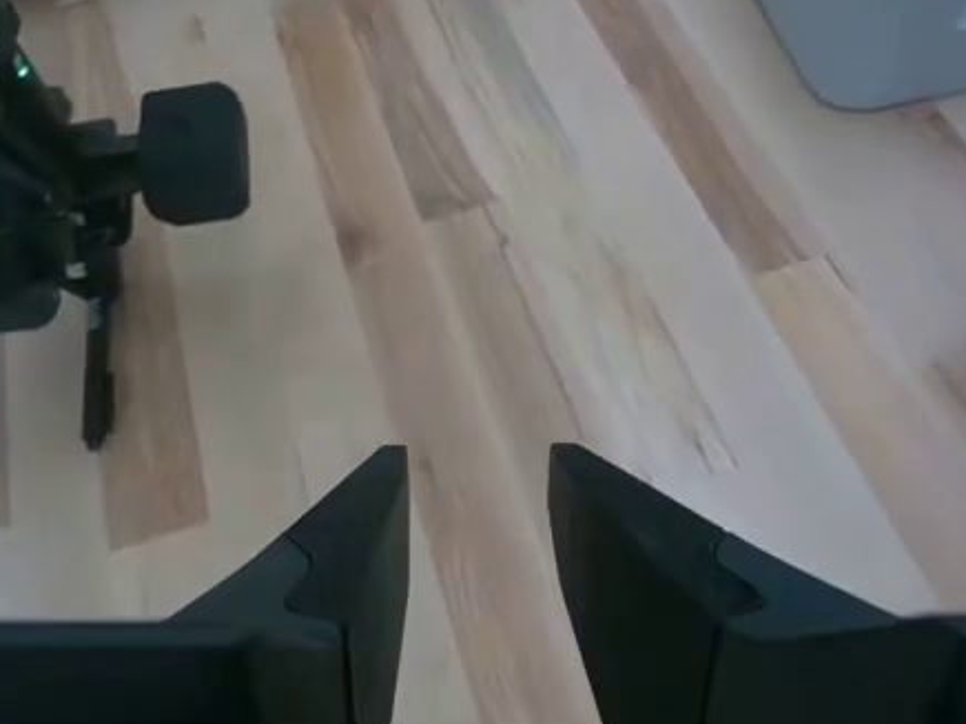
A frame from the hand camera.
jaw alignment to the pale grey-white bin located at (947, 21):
21.8 cm right and 7.9 cm up
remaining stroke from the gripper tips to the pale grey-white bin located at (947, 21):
23.8 cm
